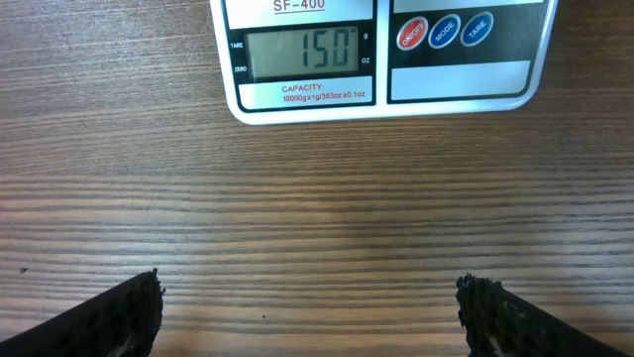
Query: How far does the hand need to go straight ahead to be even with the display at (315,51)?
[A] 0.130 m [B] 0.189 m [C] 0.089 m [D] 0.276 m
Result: C
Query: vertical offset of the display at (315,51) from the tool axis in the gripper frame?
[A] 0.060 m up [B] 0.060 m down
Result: A
